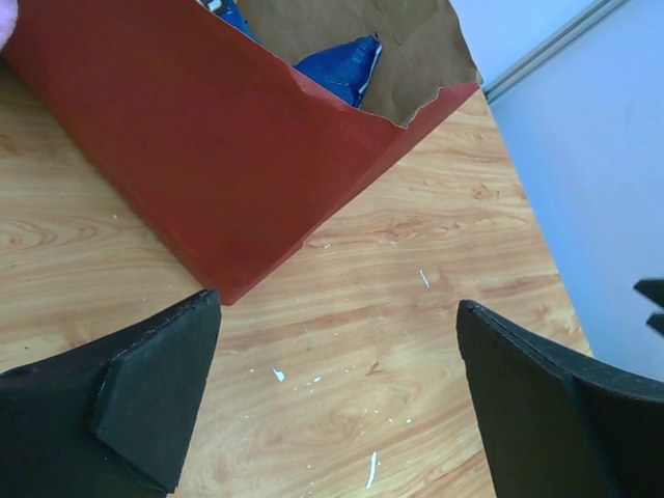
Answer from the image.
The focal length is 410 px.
Find the depth of the point at [467, 115]. (Unit: m)
about 0.793 m
How far is the point at [183, 336] away from the point at [489, 319], in m?
about 0.089 m
Where along the depth axis is the point at [77, 68], counting from the camera, in m?
about 0.246 m
Is the point at [134, 413] in front of the point at [183, 336], as seen from the camera? Answer yes or no.
yes
Distance to the point at [280, 377] exceeds distance to the point at [489, 319] by how much, in m?
about 0.269 m
what is distance of the point at [329, 409] to the camera
(Unit: m)
about 0.405 m
